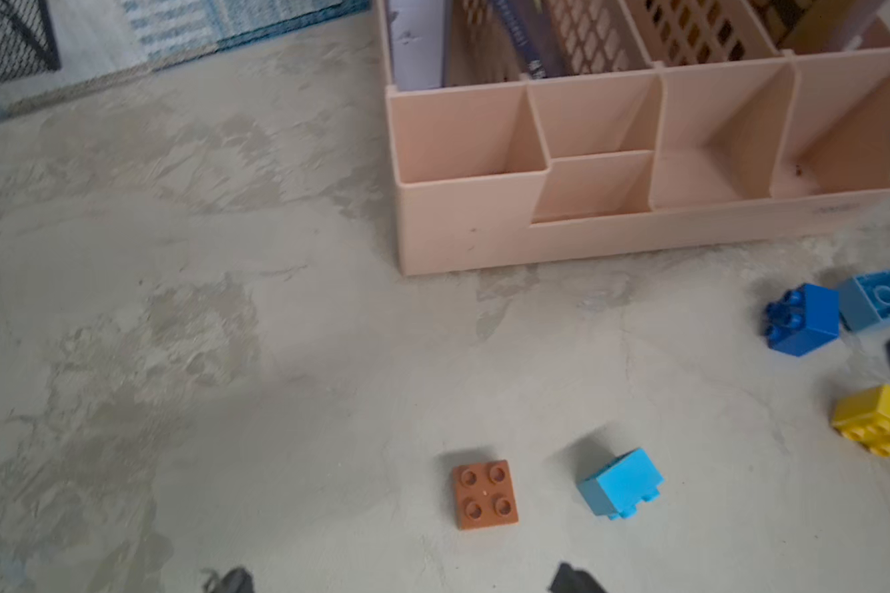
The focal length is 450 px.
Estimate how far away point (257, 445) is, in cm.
27.2
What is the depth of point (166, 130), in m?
0.370
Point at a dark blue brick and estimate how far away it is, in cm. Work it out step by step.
Location: (800, 317)
Opposite edges: (801, 285), (801, 355)
Apparent span = 355 − 285 = 70 px
True span ≈ 4.1 cm
Depth = focal length × true span ÷ apparent span = 450 × 4.1 ÷ 70 = 26.4 cm
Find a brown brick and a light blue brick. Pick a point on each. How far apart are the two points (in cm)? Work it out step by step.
Brown brick: pixel (485, 493), depth ≈ 24.2 cm
Light blue brick: pixel (621, 482), depth ≈ 23.3 cm
Offset in the image plane ≈ 7.0 cm
Depth offset = 24.2 − 23.3 = 0.9 cm
Distance = √(offset in the image plane² + depth offset²) = √(7.0² + 0.9²) = 7.1 cm
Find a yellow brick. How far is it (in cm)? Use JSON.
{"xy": [887, 422], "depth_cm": 24.7}
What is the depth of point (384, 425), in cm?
27.5
